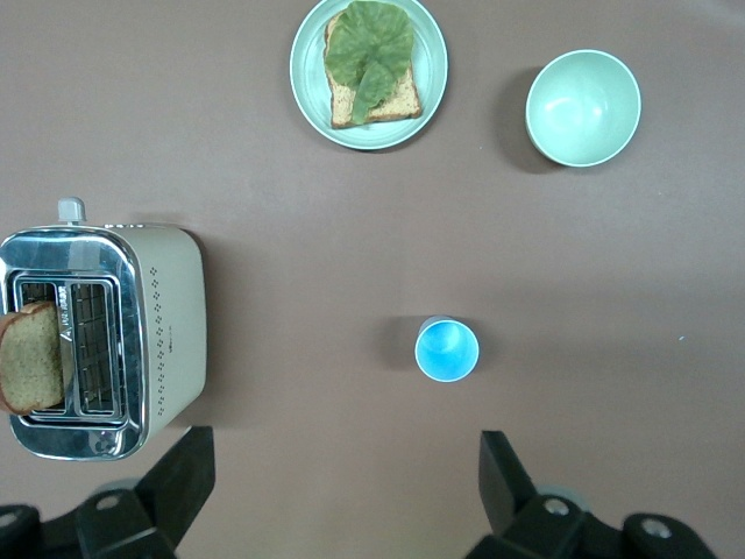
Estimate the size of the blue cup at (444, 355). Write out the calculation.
True size ≈ 8.2 cm
Edge pixels: (438, 379), (455, 320)
Size in the image = √((455 - 438)² + (379 - 320)²) = 61 px
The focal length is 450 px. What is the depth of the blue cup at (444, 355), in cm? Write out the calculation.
Distance = focal length × true size / size in the image = 450 × 8.2 / 61 = 60.5 cm
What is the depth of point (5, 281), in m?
0.450
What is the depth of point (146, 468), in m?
0.668
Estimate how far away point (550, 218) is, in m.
0.604
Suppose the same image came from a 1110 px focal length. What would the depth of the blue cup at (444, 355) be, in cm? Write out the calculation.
Distance = focal length × true size / size in the image = 1110 × 8.2 / 61 = 149.2 cm
